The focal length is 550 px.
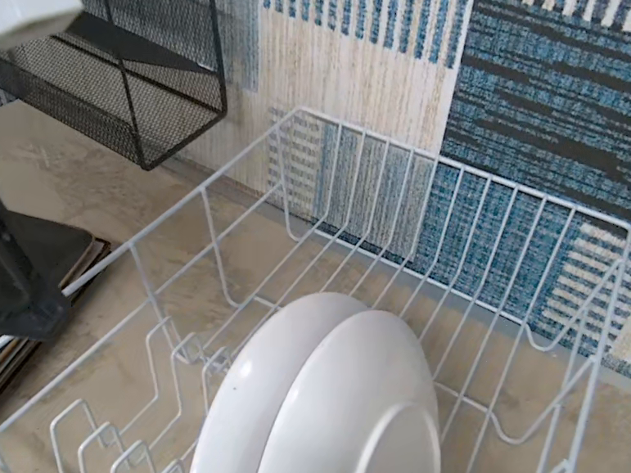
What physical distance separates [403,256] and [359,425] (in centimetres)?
35.7

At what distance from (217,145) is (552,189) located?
39.2cm

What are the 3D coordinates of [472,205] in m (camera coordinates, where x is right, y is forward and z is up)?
(0.151, 0.531, 0.025)

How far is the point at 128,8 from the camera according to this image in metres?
0.653

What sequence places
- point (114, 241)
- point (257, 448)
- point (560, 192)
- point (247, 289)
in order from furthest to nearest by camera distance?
point (114, 241)
point (247, 289)
point (560, 192)
point (257, 448)

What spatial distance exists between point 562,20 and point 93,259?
1.424ft

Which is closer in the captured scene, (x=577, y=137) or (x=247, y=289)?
(x=577, y=137)

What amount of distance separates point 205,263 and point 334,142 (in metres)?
0.177

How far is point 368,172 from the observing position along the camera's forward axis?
1.915 feet

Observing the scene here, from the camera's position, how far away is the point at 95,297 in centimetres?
52.6

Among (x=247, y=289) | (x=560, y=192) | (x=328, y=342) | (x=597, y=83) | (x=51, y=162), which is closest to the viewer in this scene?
(x=328, y=342)

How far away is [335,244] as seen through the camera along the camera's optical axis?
0.603 m

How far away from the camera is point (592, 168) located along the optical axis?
1.499 ft

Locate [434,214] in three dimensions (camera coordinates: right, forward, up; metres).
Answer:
(0.119, 0.557, 0.017)

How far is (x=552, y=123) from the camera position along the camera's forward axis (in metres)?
0.461

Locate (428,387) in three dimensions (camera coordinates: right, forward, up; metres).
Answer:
(0.068, 0.324, -0.086)

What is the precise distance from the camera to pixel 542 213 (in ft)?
1.624

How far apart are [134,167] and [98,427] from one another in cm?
34.9

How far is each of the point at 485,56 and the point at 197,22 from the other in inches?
11.79

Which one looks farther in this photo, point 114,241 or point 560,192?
point 114,241

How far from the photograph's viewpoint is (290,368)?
25.1cm

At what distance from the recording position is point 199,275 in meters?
0.554

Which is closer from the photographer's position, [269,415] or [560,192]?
[269,415]
